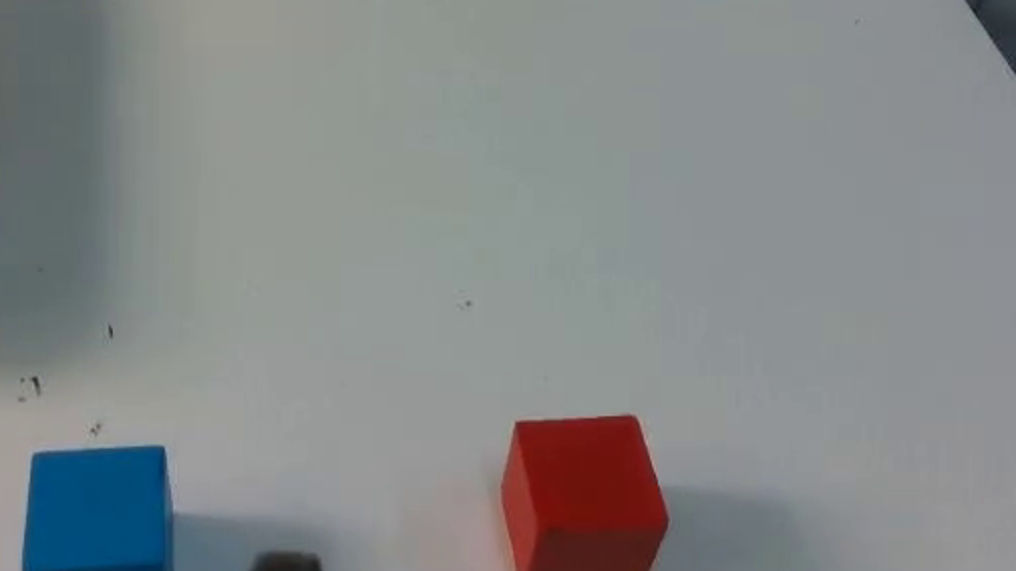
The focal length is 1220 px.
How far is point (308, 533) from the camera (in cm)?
48.9
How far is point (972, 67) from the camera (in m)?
0.706
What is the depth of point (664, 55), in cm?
70.5
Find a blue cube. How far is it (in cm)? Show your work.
Location: (97, 533)
Edge pixels: (23, 540), (172, 540)
Size in the image = 172 - 23 = 149 px
Real size ~ 5.1 cm
Depth = focal length * real size / size in the image = 1220 * 5.1 / 149 = 41.8 cm
